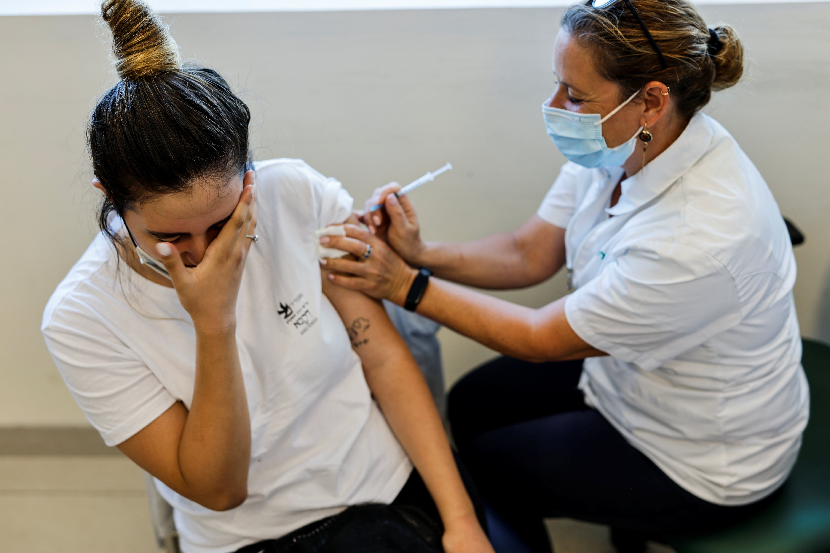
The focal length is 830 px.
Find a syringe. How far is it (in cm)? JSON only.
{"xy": [417, 183], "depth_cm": 114.8}
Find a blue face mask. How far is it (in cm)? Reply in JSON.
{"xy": [586, 137], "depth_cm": 105.9}
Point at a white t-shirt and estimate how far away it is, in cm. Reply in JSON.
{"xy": [687, 312], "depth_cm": 100.1}
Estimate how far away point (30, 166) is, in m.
1.329
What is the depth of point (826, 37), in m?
1.259
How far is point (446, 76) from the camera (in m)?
1.303
